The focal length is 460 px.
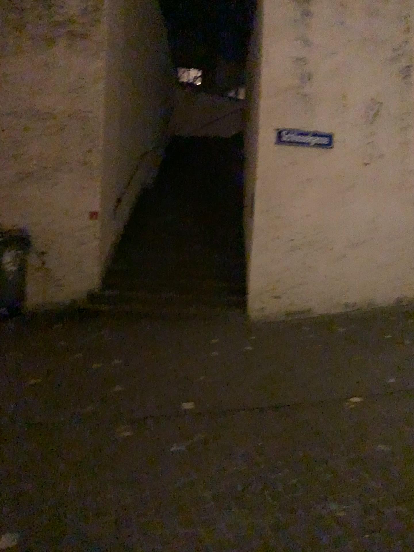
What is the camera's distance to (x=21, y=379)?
433 cm

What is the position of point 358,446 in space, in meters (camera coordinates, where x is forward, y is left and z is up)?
(3.08, -1.02, -1.18)

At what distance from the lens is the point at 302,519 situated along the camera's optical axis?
229 centimetres

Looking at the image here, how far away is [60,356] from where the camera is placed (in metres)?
4.98

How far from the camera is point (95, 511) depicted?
235 centimetres

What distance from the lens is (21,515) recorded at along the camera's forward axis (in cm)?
230

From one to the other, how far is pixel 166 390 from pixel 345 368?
6.13 ft

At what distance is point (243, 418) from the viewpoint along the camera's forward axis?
11.6 ft

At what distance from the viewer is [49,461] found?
2.84 metres

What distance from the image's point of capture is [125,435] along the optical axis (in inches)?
127

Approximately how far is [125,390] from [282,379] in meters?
1.50

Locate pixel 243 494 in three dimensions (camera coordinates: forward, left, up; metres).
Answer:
(2.51, -0.21, -1.23)

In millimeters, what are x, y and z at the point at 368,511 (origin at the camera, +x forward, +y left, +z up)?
(2379, -845, -1252)

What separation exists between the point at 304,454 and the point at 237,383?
4.56 ft

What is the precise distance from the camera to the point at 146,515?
2.32 meters
